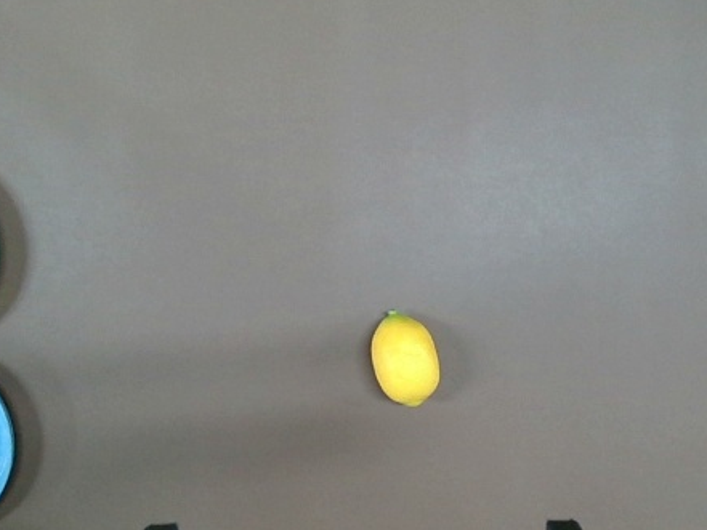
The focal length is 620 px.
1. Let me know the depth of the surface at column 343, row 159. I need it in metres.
0.625 metres
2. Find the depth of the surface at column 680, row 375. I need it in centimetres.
58.8 centimetres
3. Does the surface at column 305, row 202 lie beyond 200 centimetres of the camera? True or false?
false
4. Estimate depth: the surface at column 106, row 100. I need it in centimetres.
65.2 centimetres
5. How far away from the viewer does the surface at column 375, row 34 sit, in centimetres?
62.0 centimetres
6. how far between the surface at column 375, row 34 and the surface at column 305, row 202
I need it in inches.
7.0 inches
